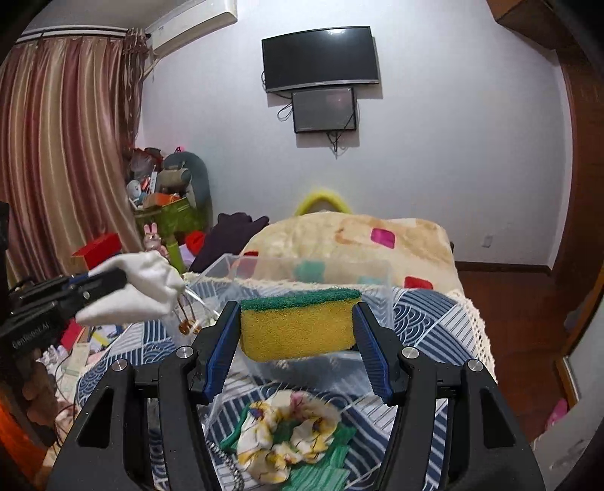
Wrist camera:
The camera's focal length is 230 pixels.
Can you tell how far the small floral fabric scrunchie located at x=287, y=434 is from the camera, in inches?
Relative to the camera, the small floral fabric scrunchie located at x=287, y=434 sits at a depth of 5.9 in.
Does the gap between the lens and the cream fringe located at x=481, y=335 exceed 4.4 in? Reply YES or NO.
YES
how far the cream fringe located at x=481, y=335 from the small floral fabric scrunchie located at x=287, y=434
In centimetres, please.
distance from the cream fringe located at x=481, y=335 to the small floral fabric scrunchie located at x=287, y=434 is roughly 26.3 cm
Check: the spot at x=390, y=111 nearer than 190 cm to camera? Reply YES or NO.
YES
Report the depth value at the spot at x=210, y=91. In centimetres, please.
The spot at x=210, y=91 lies at roughly 140.2 cm from the camera.
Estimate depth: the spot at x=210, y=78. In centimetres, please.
From the lens, the spot at x=210, y=78 is about 135.0 cm away.
